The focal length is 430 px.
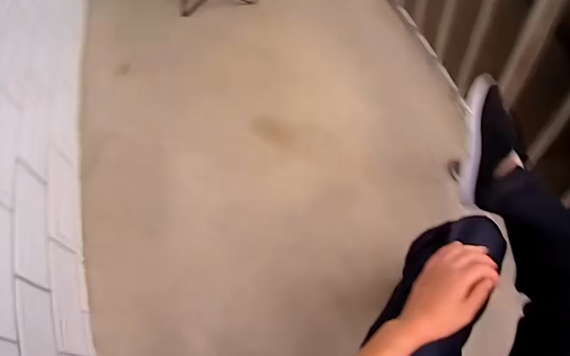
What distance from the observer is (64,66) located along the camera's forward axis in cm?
117.5

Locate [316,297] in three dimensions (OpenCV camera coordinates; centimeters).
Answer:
(7.5, 29.5, 102.6)

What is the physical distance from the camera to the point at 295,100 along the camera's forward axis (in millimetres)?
1280

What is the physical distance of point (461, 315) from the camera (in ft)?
1.436

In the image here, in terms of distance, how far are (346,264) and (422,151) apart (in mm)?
407

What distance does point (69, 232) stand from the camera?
1.045 metres

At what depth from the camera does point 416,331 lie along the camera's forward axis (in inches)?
16.93

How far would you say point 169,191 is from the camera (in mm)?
1105

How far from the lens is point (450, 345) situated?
469mm

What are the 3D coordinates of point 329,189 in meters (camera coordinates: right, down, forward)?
(0.120, 0.031, 1.150)

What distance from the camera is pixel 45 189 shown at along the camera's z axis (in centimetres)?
97.5

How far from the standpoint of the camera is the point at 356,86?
4.286 ft

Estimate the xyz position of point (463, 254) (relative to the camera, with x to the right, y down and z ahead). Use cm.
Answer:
(21.6, 9.6, 48.3)
